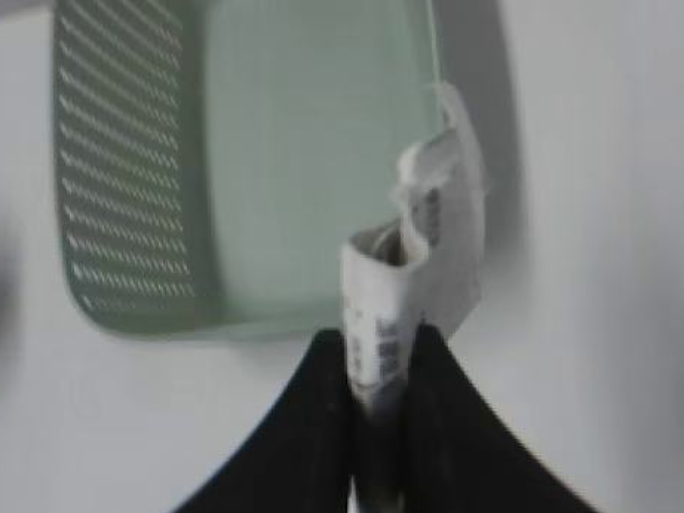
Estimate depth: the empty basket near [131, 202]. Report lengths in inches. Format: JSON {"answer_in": 12.7}
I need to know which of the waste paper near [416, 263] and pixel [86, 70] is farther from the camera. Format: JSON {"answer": "pixel [86, 70]"}
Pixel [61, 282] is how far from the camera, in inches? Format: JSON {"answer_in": 14.3}
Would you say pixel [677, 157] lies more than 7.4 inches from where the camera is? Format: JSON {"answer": true}
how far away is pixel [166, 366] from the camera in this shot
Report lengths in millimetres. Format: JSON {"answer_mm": 342}
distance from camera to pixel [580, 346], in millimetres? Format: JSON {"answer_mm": 298}
